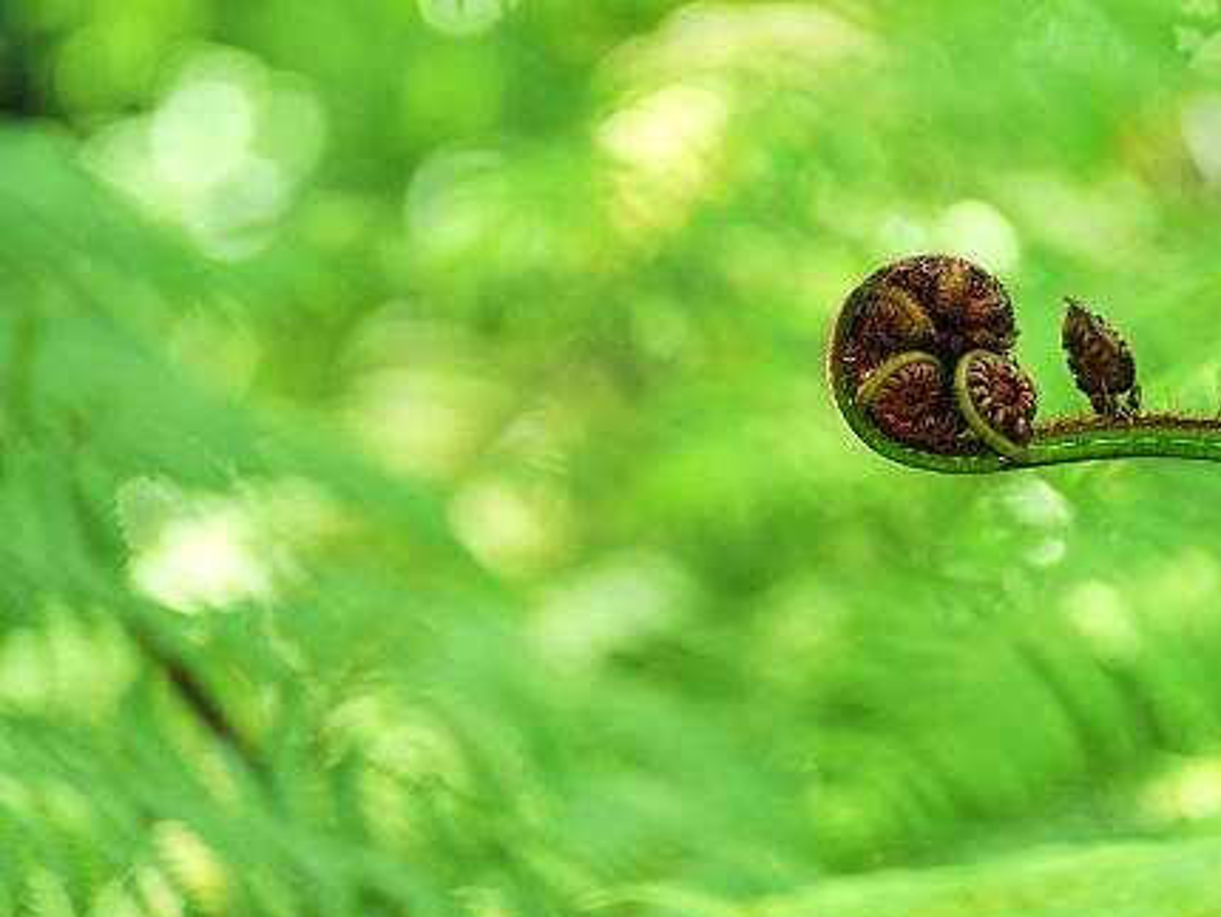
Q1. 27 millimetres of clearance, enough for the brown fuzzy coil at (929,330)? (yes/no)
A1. no

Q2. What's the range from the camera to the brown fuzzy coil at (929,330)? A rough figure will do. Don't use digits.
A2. five hundred twenty-eight millimetres

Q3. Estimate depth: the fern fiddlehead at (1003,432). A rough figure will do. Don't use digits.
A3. five hundred fifteen millimetres

